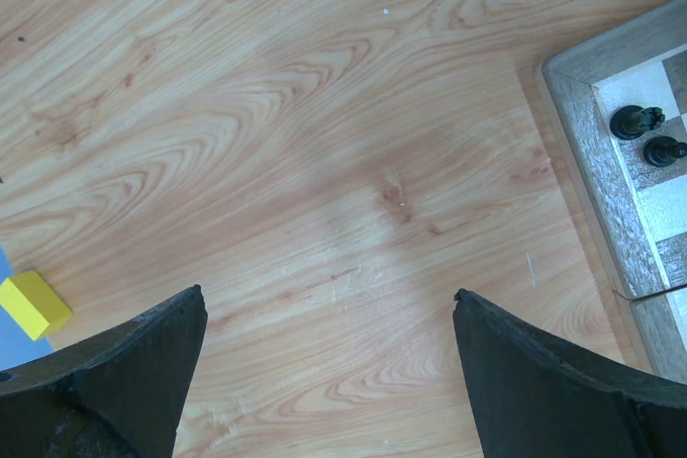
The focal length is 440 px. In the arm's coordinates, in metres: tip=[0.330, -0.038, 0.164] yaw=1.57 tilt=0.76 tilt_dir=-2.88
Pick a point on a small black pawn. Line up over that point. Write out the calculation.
Small black pawn: pixel (666, 151)
Spot straight below the gripper: (384, 238)
Gap right in the picture ≈ 0.147 m
Gap up in the picture ≈ 0.056 m
Picture right, in the arm's axes = (cos(yaw), sin(yaw)) = (cos(1.57), sin(1.57)) = (0.001, 1.000)
Picture up, in the arm's axes = (-sin(yaw), cos(yaw)) = (-1.000, 0.001)
Move = gap right × picture right + gap up × picture up = 0.147 × (0.001, 1.000) + 0.056 × (-1.000, 0.001) = (-0.056, 0.147) m
Goal = tip + move = (0.330, -0.038) + (-0.056, 0.147) = (0.274, 0.109) m
Length of the move = √((-0.056)² + 0.147²) = 0.157 m
Lined up to begin with (within 0.02 m)? 0.157 ≥ 0.02, so no
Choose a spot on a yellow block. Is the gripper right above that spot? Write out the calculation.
Yellow block: pixel (26, 295)
Spot straight below the gripper: (384, 238)
Gap right in the picture ≈ -0.277 m
Gap up in the picture ≈ -0.054 m
Picture right, in the arm's axes = (cos(yaw), sin(yaw)) = (cos(1.57), sin(1.57)) = (0.001, 1.000)
Picture up, in the arm's axes = (-sin(yaw), cos(yaw)) = (-1.000, 0.001)
Move = gap right × picture right + gap up × picture up = -0.277 × (0.001, 1.000) + (-0.054) × (-1.000, 0.001) = (0.054, -0.277) m
Goal = tip + move = (0.330, -0.038) + (0.054, -0.277) = (0.384, -0.315) m
Length of the move = √(0.054² + (-0.277)²) = 0.282 m
Lined up (within 0.02 m)? 0.282 ≥ 0.02, so no
